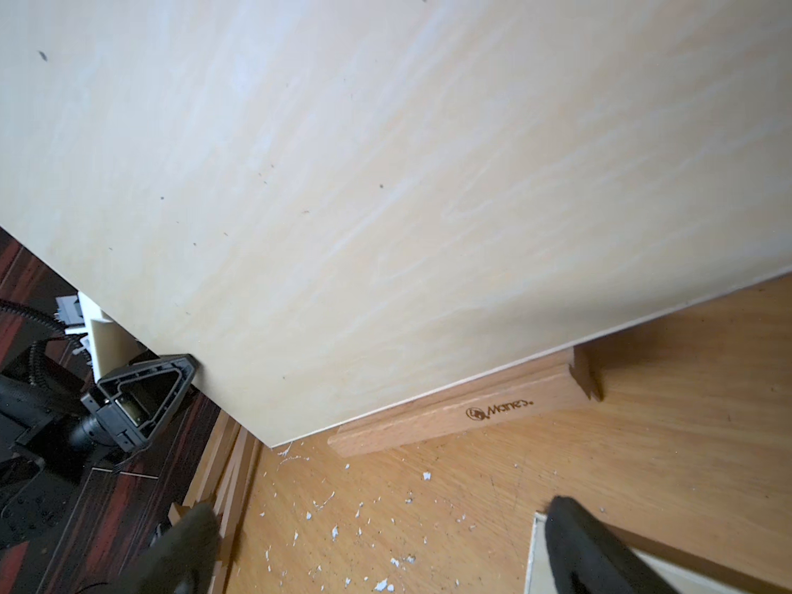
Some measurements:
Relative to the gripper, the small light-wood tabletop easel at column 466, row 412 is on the right.
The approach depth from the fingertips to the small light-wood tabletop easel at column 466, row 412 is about 12.2 cm.
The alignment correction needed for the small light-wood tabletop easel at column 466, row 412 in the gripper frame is 5.6 cm right and 6.7 cm down.
